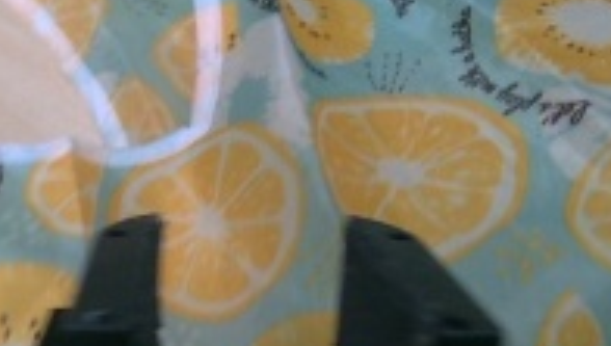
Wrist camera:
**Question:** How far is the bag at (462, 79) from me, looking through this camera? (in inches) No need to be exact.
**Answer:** 8 inches.

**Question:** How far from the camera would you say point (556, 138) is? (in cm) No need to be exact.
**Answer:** 18 centimeters.

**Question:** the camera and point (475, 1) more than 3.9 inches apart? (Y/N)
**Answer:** Y.

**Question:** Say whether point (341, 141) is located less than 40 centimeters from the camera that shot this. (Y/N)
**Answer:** Y.

